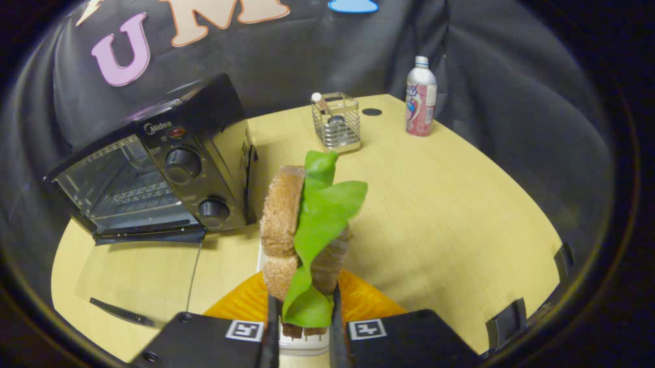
The camera sees the sandwich at pixel (307,232) at a depth of 0.087 metres.
The camera sees the surface at (246,179) at a depth of 0.287 metres.
The camera sees the surface at (418,264) at a depth of 0.214 metres.
The camera sees the surface at (182,133) at a depth of 0.147 metres.
The camera sees the surface at (229,46) at a depth of 0.437 metres.
The camera sees the surface at (361,119) at a depth of 0.507 metres.
Depth-wise, of the surface at (456,285) and the surface at (442,197), the nearer is the surface at (456,285).
